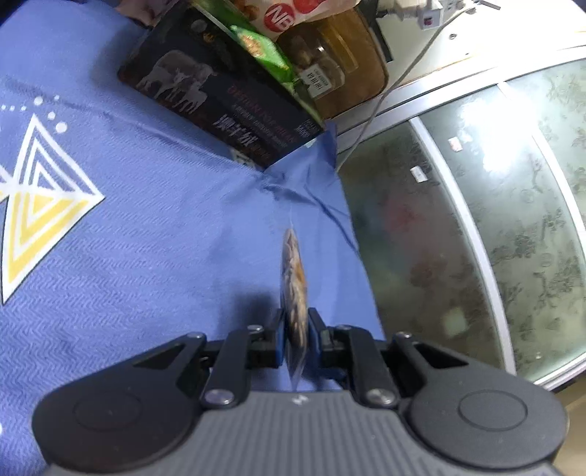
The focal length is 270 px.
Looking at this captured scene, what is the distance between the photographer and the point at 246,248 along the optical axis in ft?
0.689

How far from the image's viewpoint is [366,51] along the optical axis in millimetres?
399

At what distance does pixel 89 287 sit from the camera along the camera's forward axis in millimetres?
94

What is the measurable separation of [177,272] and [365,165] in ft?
1.822

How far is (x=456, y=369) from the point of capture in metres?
0.066

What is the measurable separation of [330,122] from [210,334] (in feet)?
1.859

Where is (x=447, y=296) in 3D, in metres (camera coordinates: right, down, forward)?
(0.314, 0.095, 0.516)

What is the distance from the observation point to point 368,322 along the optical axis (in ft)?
1.357

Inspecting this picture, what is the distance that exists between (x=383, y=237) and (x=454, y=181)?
20.7 cm

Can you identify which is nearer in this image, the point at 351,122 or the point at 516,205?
the point at 516,205

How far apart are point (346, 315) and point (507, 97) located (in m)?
0.643

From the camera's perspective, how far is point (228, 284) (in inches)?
7.00

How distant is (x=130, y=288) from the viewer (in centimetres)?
11.4

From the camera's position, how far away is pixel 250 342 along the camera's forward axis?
96mm

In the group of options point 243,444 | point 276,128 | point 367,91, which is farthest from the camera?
point 367,91

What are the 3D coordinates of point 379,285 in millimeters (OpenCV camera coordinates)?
(176, 75, 587)

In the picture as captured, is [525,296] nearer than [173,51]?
No
